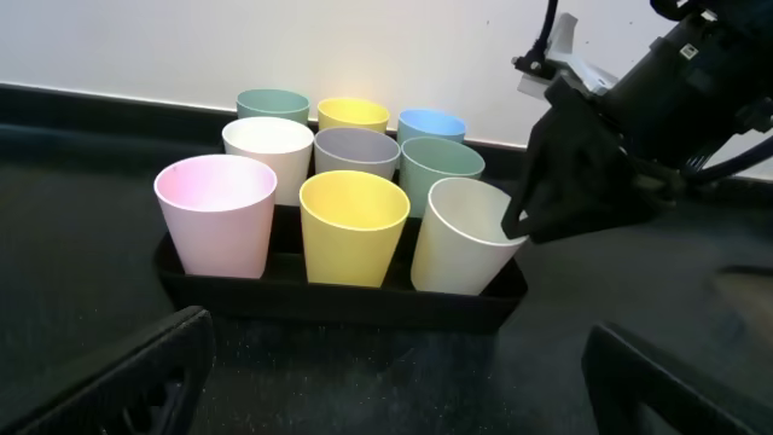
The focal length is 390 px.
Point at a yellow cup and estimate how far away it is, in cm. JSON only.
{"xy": [355, 206], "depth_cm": 29.9}
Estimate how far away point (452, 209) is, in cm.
29.6
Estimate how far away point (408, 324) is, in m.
0.286
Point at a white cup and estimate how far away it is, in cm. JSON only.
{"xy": [465, 249], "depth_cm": 25.4}
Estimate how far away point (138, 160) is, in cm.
44.6
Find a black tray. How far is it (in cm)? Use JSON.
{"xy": [278, 296], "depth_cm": 26.0}
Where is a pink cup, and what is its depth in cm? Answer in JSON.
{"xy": [215, 187], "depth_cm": 28.3}
